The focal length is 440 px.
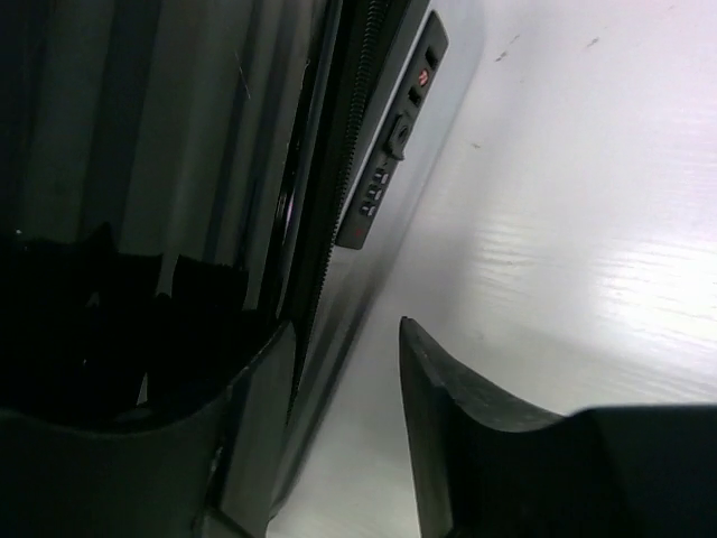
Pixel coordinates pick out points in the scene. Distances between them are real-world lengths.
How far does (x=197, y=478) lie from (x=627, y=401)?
0.209 metres

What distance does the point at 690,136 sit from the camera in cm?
20.0

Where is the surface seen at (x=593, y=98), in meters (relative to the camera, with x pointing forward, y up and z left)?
(0.219, 0.087, -0.116)

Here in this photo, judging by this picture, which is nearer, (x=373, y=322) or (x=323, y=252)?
(x=323, y=252)

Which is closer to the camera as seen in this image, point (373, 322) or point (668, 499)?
point (668, 499)

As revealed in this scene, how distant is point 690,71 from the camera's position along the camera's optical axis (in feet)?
0.661

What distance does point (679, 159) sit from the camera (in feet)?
0.662

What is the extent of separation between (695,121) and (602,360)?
0.386 ft

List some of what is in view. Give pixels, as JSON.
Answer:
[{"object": "small combination lock", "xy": [392, 145]}]

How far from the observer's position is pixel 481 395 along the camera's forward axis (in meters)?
0.083

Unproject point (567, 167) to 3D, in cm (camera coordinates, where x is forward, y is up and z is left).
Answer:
(22.4, 5.3, -10.5)

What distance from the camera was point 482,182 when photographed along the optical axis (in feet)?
0.798

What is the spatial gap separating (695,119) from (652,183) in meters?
0.033

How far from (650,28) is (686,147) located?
61 millimetres

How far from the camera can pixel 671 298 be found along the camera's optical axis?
0.201 metres

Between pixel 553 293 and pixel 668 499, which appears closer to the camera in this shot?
pixel 668 499

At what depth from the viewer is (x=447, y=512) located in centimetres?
7.1

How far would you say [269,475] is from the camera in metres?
0.112
